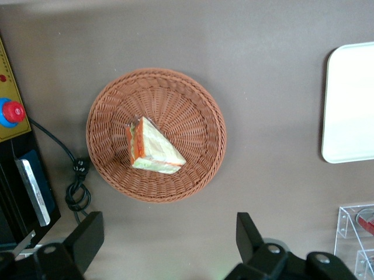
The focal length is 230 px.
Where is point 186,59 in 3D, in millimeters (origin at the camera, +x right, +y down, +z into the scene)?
(-4, -177, 480)

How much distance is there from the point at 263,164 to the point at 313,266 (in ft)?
1.563

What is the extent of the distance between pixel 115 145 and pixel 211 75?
10.52 inches

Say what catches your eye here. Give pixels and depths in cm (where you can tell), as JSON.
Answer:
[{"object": "black cable", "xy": [82, 167]}, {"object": "basket", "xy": [193, 93], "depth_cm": 47.0}]

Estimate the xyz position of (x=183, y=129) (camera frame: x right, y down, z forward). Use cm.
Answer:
(-1.1, -3.1, 51.3)

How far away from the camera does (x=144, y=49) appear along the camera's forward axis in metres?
0.474

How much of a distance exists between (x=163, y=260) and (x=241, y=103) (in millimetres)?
474

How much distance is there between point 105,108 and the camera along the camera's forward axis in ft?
1.552

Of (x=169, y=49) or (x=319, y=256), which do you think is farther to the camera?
(x=169, y=49)

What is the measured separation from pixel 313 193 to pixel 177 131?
14.94 inches

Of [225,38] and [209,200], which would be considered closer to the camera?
[225,38]

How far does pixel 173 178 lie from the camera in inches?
21.14

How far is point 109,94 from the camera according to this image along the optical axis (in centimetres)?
45.4

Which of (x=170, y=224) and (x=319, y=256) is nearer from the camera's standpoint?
(x=319, y=256)

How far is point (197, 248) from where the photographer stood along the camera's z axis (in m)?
0.617

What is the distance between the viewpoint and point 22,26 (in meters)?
0.459

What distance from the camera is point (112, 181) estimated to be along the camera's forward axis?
502mm

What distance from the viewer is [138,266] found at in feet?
2.074
